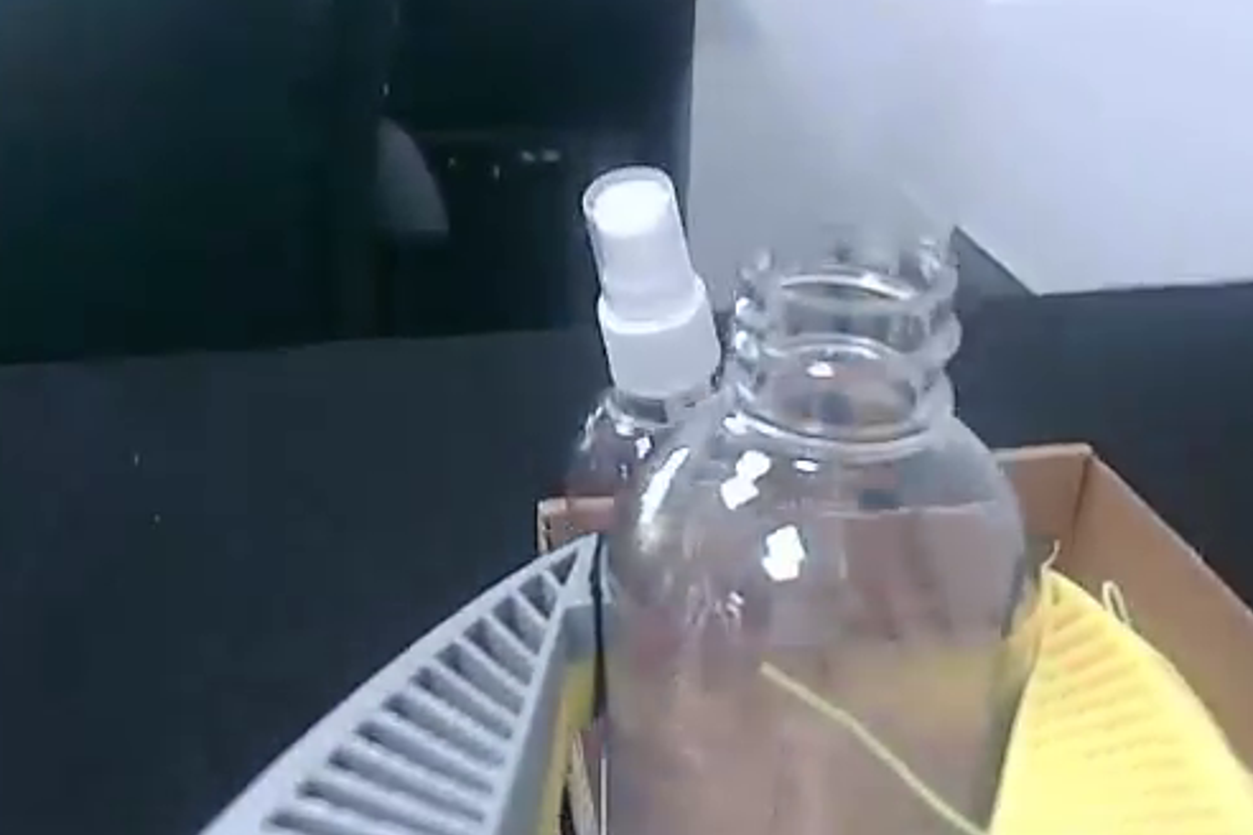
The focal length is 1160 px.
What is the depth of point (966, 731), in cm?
10.0
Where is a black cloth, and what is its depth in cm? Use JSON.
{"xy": [207, 543], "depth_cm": 33.8}
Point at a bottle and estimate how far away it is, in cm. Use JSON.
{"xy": [818, 581], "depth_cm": 9.6}
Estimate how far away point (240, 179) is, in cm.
62.6
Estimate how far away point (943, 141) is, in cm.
145.2
